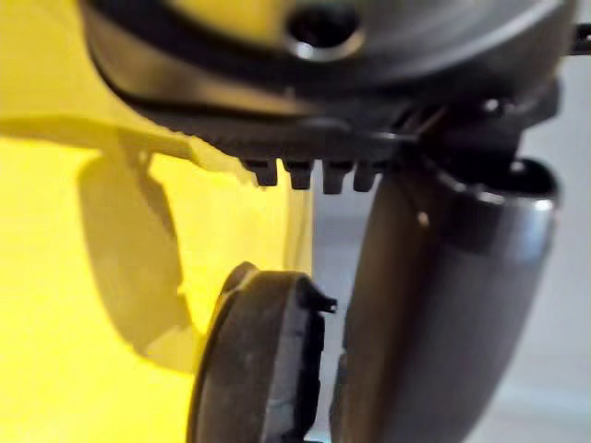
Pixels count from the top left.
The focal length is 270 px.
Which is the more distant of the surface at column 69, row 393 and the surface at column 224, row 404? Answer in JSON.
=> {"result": "surface at column 224, row 404"}
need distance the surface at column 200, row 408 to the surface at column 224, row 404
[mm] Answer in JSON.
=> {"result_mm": 12}
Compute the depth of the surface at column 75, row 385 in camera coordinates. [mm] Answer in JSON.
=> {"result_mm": 77}
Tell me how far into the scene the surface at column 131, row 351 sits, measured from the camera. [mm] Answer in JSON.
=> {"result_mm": 97}
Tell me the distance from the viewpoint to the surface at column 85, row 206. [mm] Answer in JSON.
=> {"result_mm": 81}
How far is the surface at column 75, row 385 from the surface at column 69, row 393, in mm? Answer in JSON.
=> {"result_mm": 2}
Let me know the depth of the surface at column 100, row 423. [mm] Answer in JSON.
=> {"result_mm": 85}
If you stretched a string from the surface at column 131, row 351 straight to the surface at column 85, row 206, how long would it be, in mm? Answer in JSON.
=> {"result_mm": 52}
